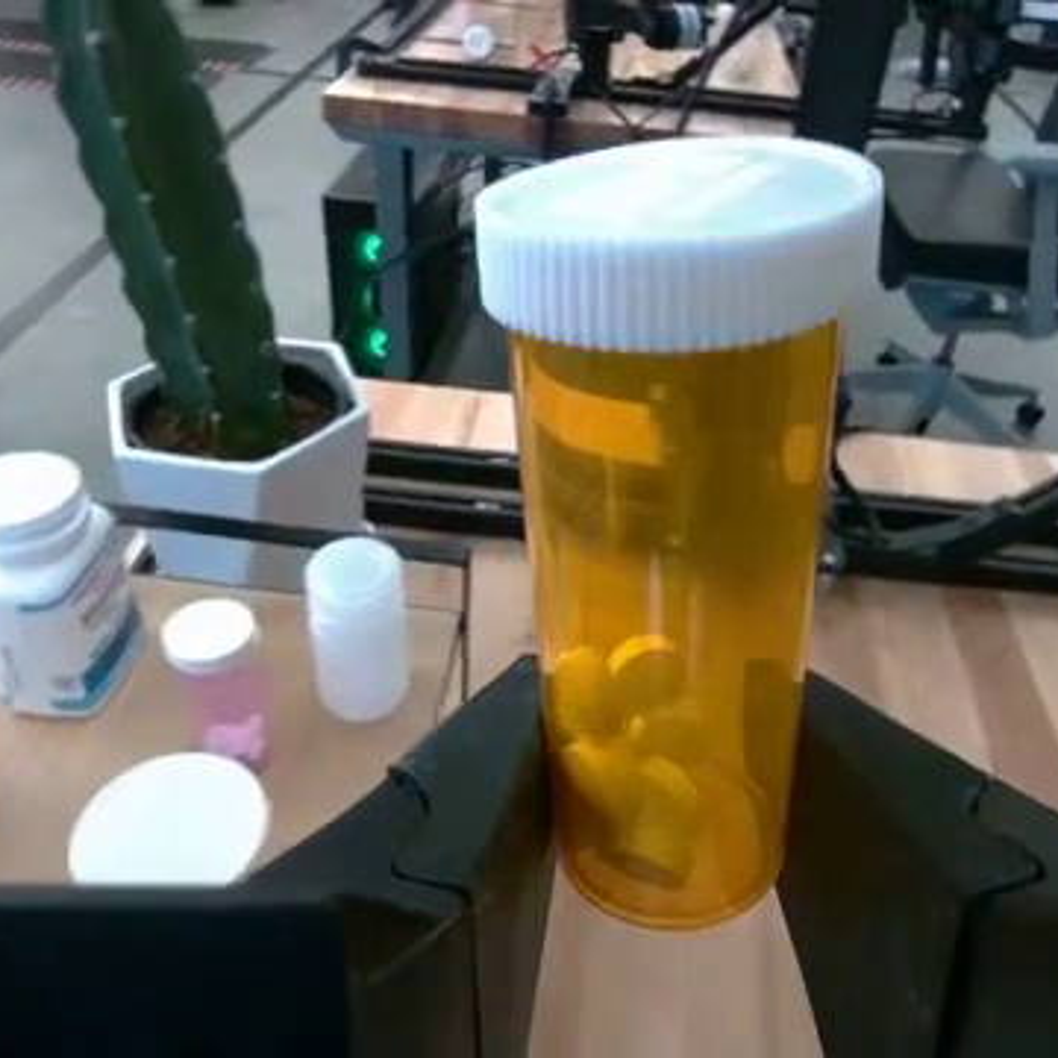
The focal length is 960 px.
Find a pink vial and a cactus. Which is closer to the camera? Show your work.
Pink vial: at (210, 633), depth ≈ 29.4 cm
Cactus: at (151, 145), depth ≈ 42.1 cm
Depths: 29.4 < 42.1
Closer to the camera: pink vial
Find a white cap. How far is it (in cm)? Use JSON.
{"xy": [674, 245], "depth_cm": 6.3}
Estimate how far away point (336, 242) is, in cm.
197.2
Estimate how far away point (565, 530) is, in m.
0.077
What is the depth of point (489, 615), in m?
0.606
